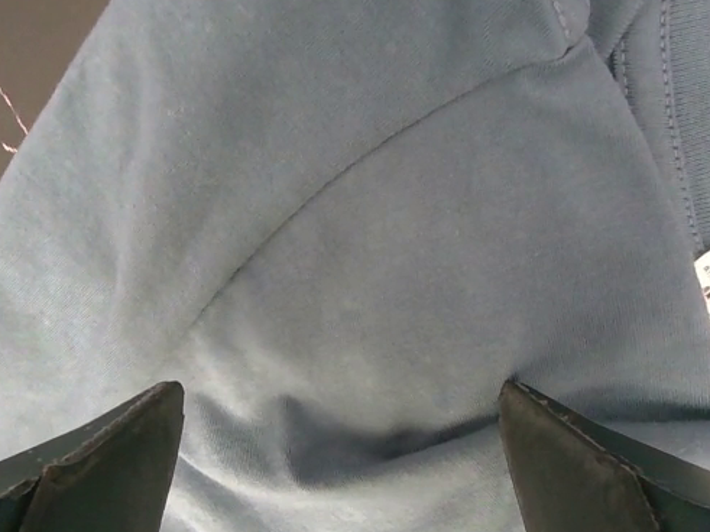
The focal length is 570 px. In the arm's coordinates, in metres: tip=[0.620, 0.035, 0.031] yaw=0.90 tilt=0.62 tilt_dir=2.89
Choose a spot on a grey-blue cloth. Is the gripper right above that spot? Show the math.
Grey-blue cloth: pixel (341, 201)
Where the gripper would land: (354, 370)
Error right in the image ≈ -0.003 m
Error up in the image ≈ 0.049 m
Image right, in the arm's axes = (cos(yaw), sin(yaw)) = (cos(0.90), sin(0.90)) = (0.622, 0.783)
Image up, in the arm's axes = (-sin(yaw), cos(yaw)) = (-0.783, 0.622)
Move = error right * image right + error up * image up = -0.003 * (0.622, 0.783) + 0.049 * (-0.783, 0.622) = (-0.040, 0.028) m
New position = tip + move = (0.620, 0.035) + (-0.040, 0.028) = (0.580, 0.063) m
Length of the move = sqrt((-0.040)^2 + 0.028^2) = 0.049 m
Lined up (within 0.02 m)? 0.049 >= 0.02, so no
